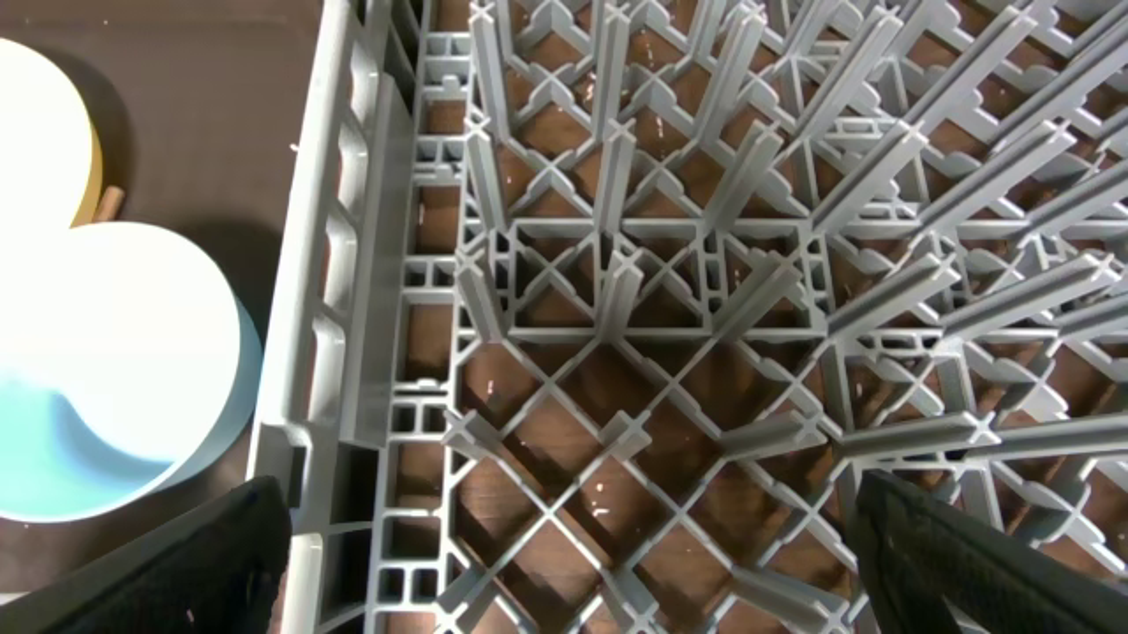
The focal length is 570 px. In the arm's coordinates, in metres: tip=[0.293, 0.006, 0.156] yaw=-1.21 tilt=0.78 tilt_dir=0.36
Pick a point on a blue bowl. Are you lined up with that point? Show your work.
Blue bowl: at (106, 381)
Spot straight below the gripper: (560, 522)
Gap right in the picture ≈ -0.213 m
Gap up in the picture ≈ 0.060 m
Picture right, in the arm's axes = (cos(yaw), sin(yaw)) = (cos(-1.21), sin(-1.21)) = (0.353, -0.936)
Picture up, in the arm's axes = (-sin(yaw), cos(yaw)) = (0.936, 0.353)
Move = gap right × picture right + gap up × picture up = -0.213 × (0.353, -0.936) + 0.060 × (0.936, 0.353) = (-0.019, 0.221) m
Target = tip + move = (0.293, 0.006) + (-0.019, 0.221) = (0.274, 0.227) m
Distance to move = √((-0.019)² + 0.221²) = 0.222 m
Lined up (within 0.02 m)? 0.222 ≥ 0.02, so no
